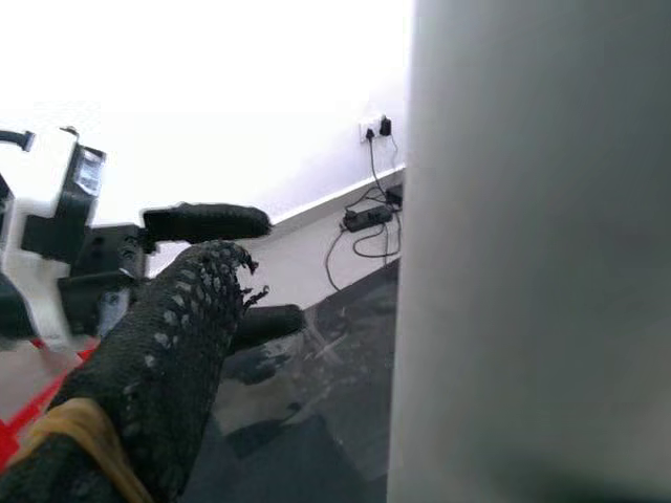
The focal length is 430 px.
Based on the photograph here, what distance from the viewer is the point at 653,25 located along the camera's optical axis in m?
0.072

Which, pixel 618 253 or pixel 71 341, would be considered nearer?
pixel 618 253

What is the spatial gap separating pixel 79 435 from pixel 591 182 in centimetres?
13.4

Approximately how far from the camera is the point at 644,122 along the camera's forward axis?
0.248 ft

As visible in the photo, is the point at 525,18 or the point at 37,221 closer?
the point at 525,18

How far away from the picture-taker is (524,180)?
0.286 ft

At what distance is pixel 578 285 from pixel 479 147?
0.037m

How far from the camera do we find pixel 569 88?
79 millimetres

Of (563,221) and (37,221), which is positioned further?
(37,221)

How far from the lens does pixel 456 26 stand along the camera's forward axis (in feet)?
0.296

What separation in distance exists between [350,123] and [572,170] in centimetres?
134.7

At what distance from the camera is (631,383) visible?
9.5 cm

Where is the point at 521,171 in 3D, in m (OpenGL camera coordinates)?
(0.039, 0.015, -0.087)

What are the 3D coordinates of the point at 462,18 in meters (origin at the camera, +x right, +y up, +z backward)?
(0.027, 0.048, -0.089)

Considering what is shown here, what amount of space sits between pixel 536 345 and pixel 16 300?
6.87 inches

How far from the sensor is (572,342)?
96 millimetres

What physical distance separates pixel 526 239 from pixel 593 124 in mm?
26

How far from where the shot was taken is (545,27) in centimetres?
7.9

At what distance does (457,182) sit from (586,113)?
0.095 ft

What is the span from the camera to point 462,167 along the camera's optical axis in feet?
0.316

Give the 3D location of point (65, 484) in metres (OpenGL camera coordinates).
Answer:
(-0.066, -0.059, -0.103)
